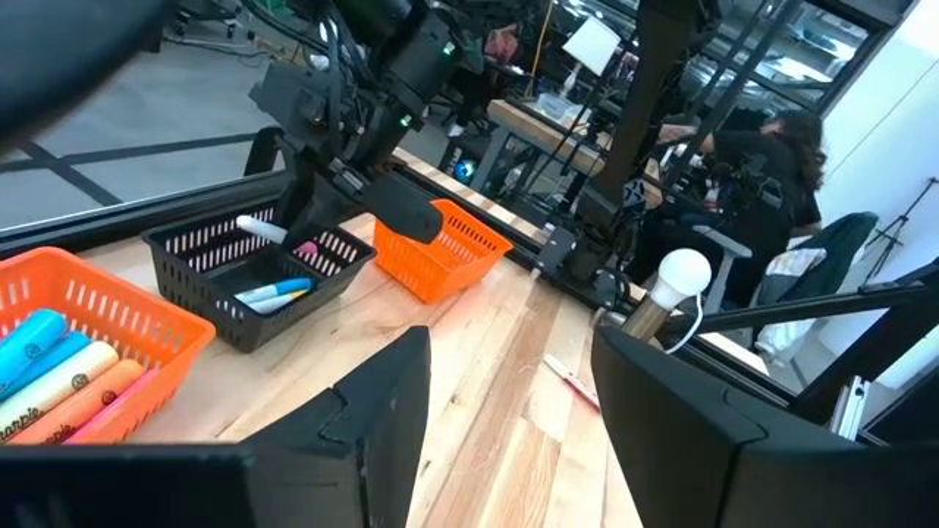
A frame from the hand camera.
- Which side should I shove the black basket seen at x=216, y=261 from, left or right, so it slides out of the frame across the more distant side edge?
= left
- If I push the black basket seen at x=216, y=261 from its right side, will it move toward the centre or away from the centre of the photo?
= away from the centre
